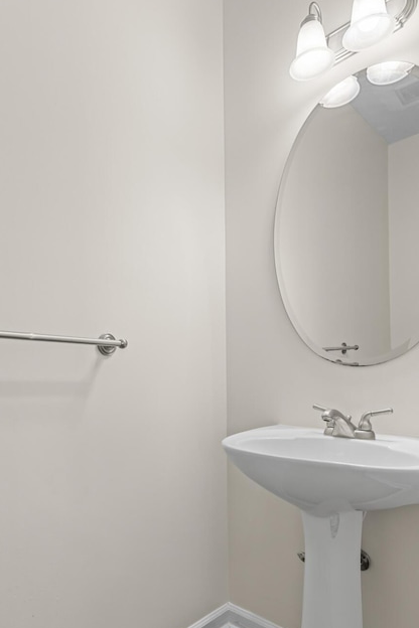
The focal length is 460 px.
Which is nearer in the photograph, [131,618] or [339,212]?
[131,618]

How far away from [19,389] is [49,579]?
0.50 meters

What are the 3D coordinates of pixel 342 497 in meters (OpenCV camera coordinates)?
(0.29, 0.41, 1.00)

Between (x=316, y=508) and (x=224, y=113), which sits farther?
(x=224, y=113)

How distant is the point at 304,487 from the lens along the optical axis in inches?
40.5

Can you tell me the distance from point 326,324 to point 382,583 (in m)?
0.77

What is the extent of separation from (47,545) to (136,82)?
1370 mm

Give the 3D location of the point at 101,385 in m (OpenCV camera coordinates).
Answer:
(-0.31, 0.21, 1.28)

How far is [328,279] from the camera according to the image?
1507 millimetres

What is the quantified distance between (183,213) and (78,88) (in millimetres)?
488

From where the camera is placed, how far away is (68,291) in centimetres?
123

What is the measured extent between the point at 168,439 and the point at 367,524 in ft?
2.12

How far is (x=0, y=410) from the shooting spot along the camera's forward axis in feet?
3.42

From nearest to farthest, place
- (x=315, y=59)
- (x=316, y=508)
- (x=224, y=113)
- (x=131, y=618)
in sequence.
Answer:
(x=316, y=508)
(x=131, y=618)
(x=315, y=59)
(x=224, y=113)

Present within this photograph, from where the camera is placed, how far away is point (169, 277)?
155cm

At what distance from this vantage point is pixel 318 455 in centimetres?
127

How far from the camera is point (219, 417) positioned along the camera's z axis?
66.5 inches

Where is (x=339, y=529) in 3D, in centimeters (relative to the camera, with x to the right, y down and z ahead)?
(32, 54, 113)

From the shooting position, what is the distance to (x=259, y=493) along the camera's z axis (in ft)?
5.18

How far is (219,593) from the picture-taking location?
160 cm

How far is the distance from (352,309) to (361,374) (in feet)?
0.65

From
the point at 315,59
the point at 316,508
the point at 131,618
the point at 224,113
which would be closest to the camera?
the point at 316,508
